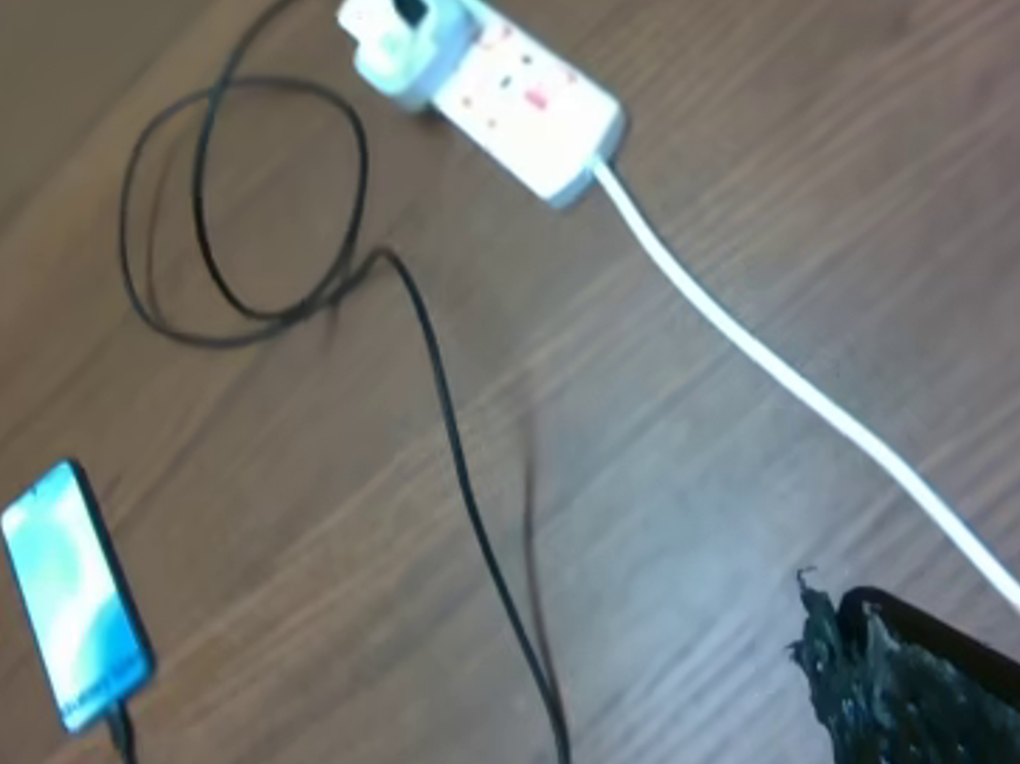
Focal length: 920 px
From end to end, how long is the phone?

15.6 cm.

Estimate how far the white plug block at x=528, y=105 lies from the phone at x=97, y=655 in the physical scene.

41.7 cm.

I want to know how far the white plug block at x=528, y=105 is from the camera.

50.5 cm.

From the camera, how far is the phone?

55.9 cm.

